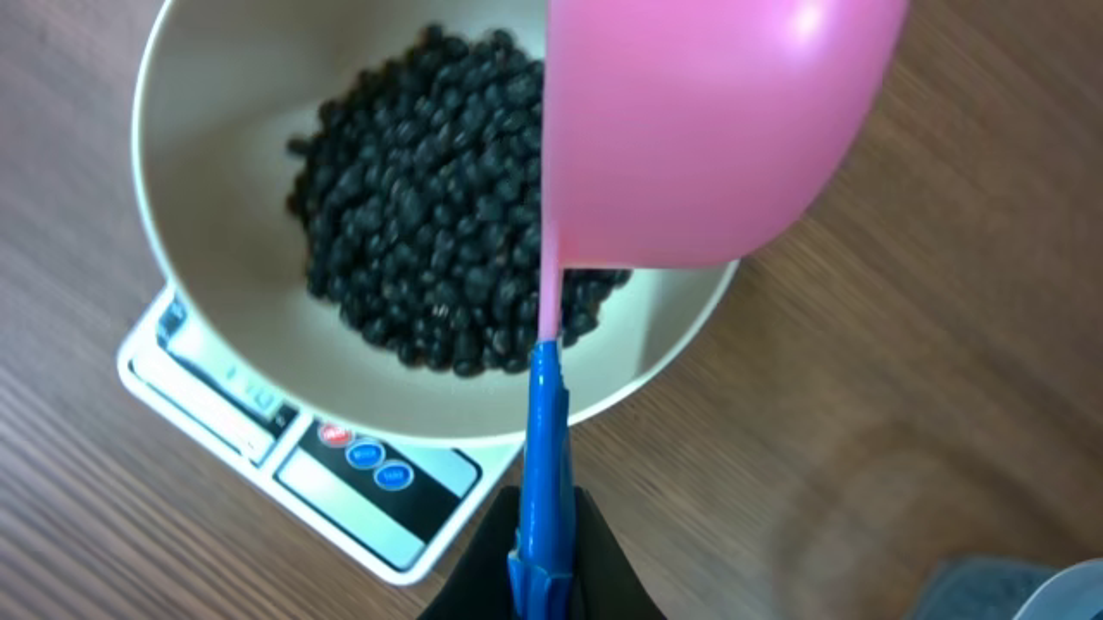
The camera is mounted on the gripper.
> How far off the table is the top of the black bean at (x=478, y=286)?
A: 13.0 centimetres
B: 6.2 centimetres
B: 6.2 centimetres
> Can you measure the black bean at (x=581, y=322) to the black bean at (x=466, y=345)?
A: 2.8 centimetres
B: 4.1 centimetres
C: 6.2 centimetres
B: 4.1 centimetres
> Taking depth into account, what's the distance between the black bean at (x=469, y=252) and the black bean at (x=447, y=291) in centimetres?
1.5 centimetres
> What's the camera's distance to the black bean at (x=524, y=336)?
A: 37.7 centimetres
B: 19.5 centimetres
B: 19.5 centimetres
